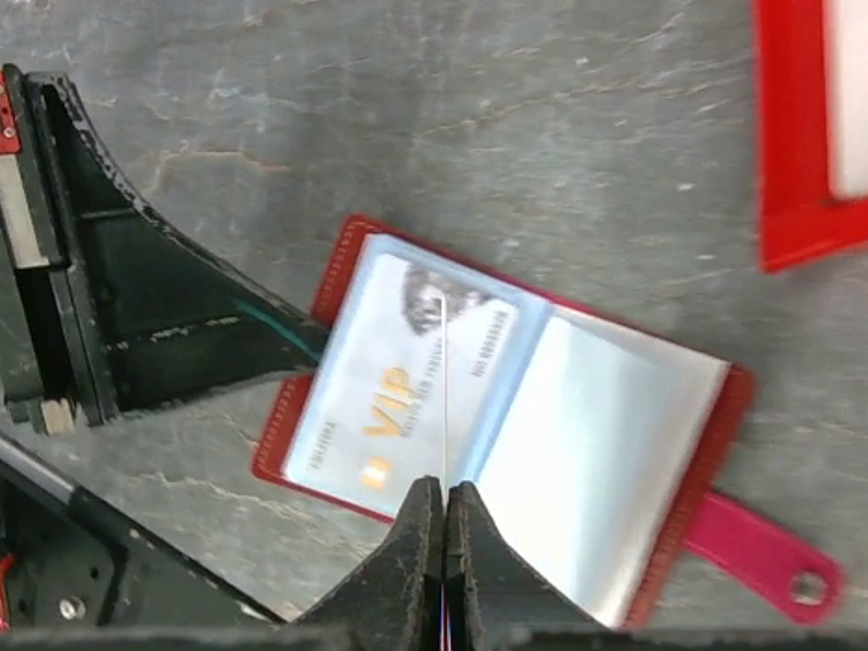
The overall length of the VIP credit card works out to 3.8 in.
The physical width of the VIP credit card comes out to 2.7 in.
